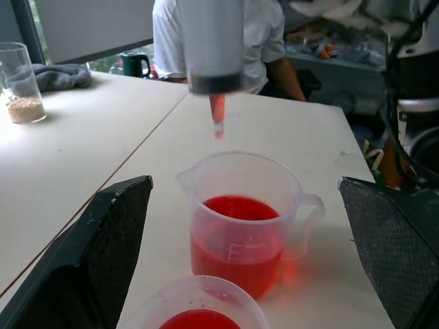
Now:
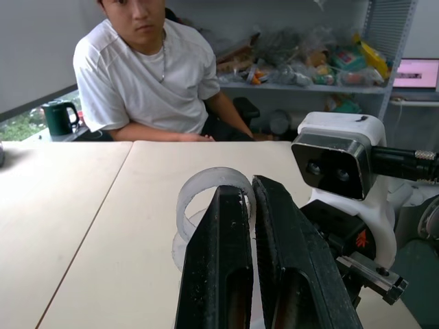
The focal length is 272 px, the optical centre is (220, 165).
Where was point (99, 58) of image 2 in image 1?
[174, 8]
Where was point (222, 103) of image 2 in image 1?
[284, 70]
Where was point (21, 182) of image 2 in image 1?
[100, 99]
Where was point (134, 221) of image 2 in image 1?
[184, 138]
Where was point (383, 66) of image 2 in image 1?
out of view
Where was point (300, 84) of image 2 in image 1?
[372, 63]
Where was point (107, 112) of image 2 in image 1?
[174, 61]
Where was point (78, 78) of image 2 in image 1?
[154, 26]
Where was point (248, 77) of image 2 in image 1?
[317, 50]
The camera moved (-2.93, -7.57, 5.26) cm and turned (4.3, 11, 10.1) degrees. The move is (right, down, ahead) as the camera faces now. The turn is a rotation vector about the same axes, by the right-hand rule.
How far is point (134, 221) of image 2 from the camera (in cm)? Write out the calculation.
In image 1: (184, 138)
Lens distortion: small
Without the rotation = (184, 138) rotated by (-4.3, -11, -10.1) degrees = (127, 169)
Disparity in y = 169 - 221 = -52 px
Pixels from centre = 169 - 165 = 4 px
Depth = (focal length · move down - pixels from centre · move ahead) / disparity = (272 · (-7.57) - 4 · 5.26) / (-52) = (-2059.04 - 21.04) / (-52) = -2080.08 / (-52) = 40.0 cm
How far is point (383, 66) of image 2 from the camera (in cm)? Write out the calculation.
In image 1: out of view, so can't triangulate
Depth ≈ 136.5 cm
